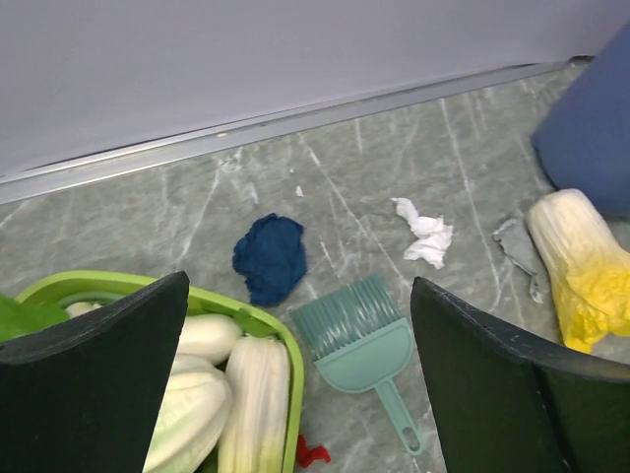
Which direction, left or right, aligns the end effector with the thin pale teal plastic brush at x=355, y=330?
Right.
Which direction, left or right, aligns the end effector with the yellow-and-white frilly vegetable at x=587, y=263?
Right.
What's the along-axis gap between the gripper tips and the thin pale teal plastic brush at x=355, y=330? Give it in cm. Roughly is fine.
12 centimeters.
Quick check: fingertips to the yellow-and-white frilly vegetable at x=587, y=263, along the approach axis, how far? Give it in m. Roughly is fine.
0.18 meters.
